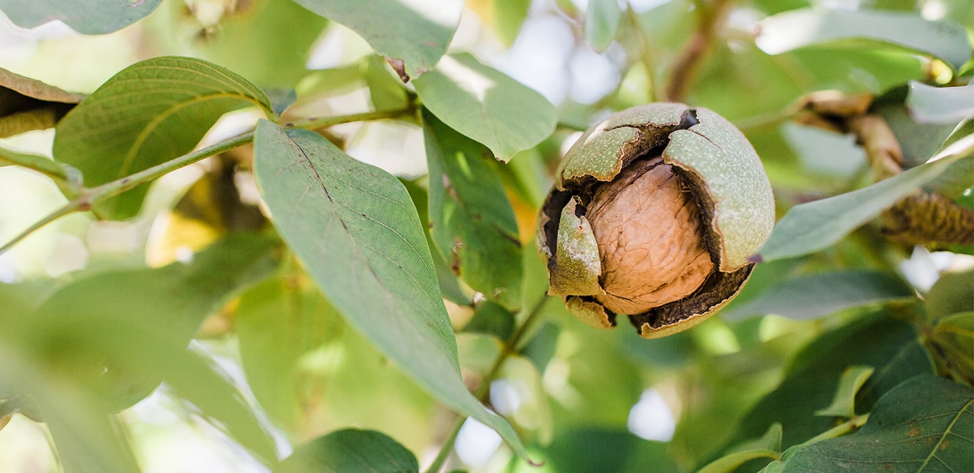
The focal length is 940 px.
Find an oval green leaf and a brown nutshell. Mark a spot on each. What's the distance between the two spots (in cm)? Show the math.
Oval green leaf: at (365, 257), depth ≈ 17.6 cm
Brown nutshell: at (648, 238), depth ≈ 20.7 cm
Offset across the image ≈ 5.8 cm
Depth offset = 20.7 - 17.6 = 3.1 cm
Distance = √(offset across the image² + depth offset²) = √(5.8² + 3.1²) = 6.6 cm
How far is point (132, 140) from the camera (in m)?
0.251
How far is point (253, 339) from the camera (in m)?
0.305
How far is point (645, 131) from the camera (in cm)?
21.3
